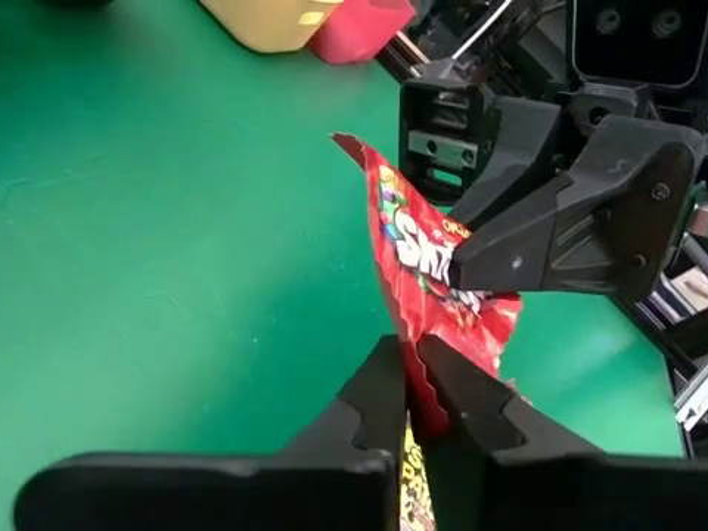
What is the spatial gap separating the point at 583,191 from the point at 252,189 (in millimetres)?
191

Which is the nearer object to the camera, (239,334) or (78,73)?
(239,334)

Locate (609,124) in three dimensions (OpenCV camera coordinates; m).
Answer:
(0.082, -0.045, 0.154)

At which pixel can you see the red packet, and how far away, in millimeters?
(440,280), 121 millimeters

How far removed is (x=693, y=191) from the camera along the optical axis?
14.9 centimetres

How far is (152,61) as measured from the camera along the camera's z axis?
0.29 meters

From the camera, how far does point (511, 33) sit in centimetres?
50.1

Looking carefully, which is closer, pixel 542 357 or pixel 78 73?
pixel 78 73

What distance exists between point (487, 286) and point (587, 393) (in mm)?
313

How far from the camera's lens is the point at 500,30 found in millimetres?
529

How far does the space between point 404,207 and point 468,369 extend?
4.7cm

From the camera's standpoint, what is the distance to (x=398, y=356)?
0.09m

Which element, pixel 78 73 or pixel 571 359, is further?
pixel 571 359

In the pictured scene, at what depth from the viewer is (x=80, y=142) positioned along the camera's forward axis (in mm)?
225

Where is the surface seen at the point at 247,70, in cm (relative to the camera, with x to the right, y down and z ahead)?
(-8.0, -14.7, 35.8)

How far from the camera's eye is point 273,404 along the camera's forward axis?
20.6 centimetres

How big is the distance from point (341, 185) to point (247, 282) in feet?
0.43

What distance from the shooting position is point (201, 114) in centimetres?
29.3
